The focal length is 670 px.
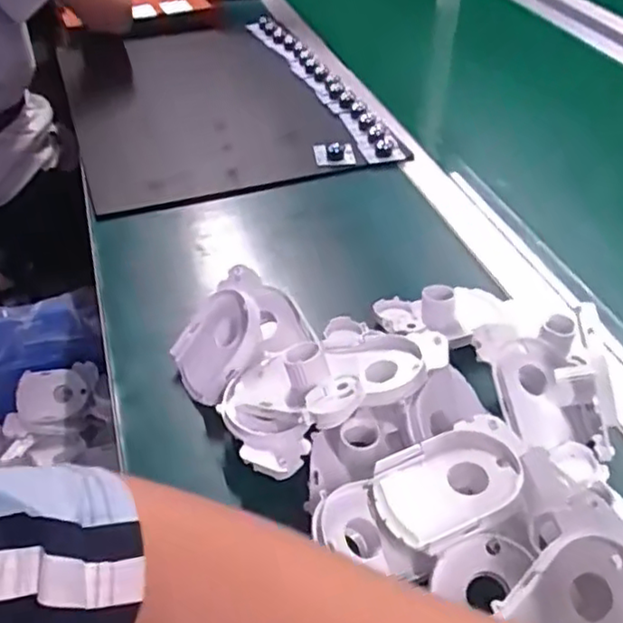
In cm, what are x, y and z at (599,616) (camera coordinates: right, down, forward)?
(15.1, 16.0, 35.4)

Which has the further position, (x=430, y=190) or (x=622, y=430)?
(x=430, y=190)

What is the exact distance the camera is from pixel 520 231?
0.670m

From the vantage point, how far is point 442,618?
0.897 ft

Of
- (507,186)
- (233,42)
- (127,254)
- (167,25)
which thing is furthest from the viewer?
(507,186)

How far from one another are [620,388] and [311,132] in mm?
461

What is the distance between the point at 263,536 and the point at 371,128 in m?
0.568

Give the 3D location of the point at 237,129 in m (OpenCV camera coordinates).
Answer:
(-0.120, -0.293, 1.073)

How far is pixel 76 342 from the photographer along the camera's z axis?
2.665 ft

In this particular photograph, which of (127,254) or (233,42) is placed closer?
(127,254)

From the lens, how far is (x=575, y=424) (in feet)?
1.535

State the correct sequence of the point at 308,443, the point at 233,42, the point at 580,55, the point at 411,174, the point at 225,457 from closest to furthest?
the point at 308,443 < the point at 225,457 < the point at 411,174 < the point at 233,42 < the point at 580,55

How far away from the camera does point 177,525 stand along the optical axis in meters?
0.299

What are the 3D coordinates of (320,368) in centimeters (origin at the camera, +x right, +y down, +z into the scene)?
(0.6, 3.7, 43.0)

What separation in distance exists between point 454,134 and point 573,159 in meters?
0.290

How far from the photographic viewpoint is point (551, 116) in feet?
5.277

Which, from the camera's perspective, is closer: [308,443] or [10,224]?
[308,443]

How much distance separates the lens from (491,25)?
4.739 feet

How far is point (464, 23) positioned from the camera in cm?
142.8

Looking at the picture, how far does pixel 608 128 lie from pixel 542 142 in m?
0.157

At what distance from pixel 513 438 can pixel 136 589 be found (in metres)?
0.259

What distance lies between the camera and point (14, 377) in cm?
82.2

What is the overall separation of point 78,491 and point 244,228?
42.0 cm
